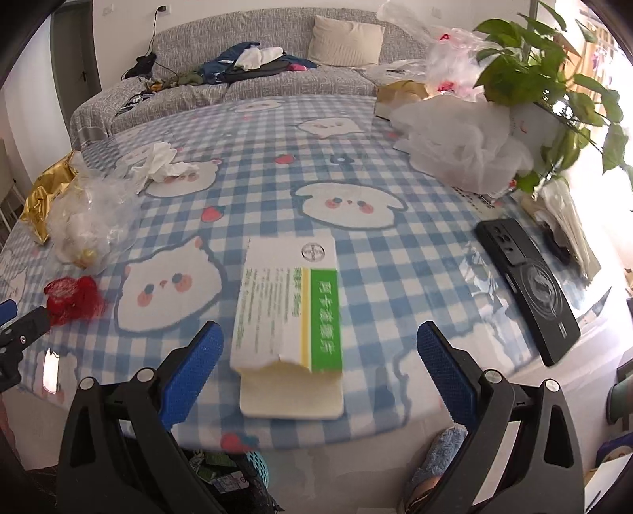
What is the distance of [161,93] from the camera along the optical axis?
84.3 cm

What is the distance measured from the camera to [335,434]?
0.367ft

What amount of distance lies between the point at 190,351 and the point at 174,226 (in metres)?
0.166

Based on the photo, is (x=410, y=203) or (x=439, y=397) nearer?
(x=439, y=397)

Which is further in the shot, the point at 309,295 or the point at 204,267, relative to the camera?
the point at 204,267

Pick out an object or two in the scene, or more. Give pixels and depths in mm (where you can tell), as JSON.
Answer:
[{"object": "crumpled tissue", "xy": [158, 166], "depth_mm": 222}, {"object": "black phone", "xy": [529, 285], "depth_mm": 165}, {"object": "blue checked cloth", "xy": [355, 166], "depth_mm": 274}, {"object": "potted plant", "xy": [553, 79]}]

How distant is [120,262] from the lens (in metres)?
0.172

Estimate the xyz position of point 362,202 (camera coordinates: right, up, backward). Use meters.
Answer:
(0.039, 0.054, -0.232)

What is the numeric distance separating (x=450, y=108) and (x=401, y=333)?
0.354 meters

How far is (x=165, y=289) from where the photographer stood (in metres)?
0.161

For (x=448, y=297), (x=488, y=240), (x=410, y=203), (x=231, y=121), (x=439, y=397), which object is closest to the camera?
(x=439, y=397)

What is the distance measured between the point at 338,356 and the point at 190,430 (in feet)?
0.340

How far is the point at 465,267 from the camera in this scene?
0.189 meters

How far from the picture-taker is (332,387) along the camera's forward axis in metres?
0.115

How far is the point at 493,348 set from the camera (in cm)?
14.2

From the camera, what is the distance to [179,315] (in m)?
0.150

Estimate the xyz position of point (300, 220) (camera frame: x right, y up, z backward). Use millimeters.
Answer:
(-19, 33, -212)

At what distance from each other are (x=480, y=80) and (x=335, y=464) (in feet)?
2.644
